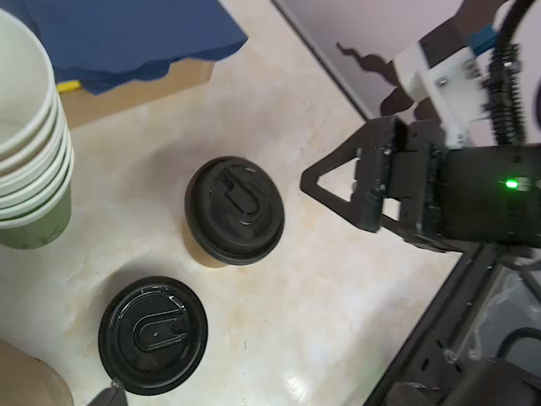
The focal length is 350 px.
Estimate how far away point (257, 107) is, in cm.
46.3
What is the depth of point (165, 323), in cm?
31.8
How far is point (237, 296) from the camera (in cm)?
37.0
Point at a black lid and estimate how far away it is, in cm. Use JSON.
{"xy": [153, 323], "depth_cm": 31.3}
